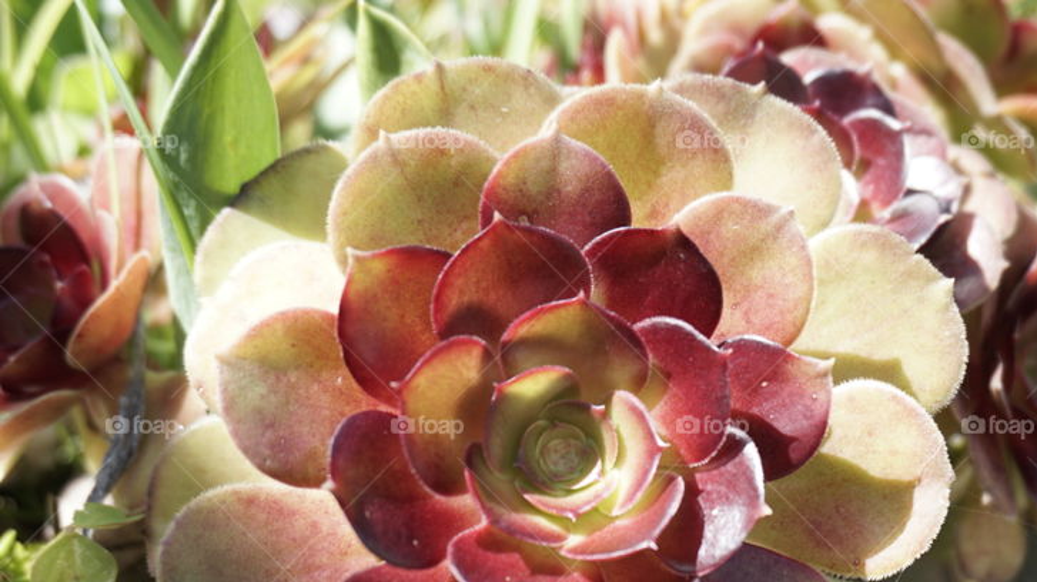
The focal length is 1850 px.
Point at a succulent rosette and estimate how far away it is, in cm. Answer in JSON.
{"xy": [555, 464], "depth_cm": 33.2}
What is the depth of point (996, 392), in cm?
39.7
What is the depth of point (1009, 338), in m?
0.41
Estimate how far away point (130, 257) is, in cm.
38.6
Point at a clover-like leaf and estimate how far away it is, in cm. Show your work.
Location: (72, 568)
Endpoints: (29, 574), (117, 562)
Size in pixels = √((117 − 29)² + (574 − 562)²) = 89 px
Physical size ≈ 1.6 cm
Distance from the camera = focal length × physical size ÷ size in pixels = 1850 × 1.6 ÷ 89 = 33.3 cm
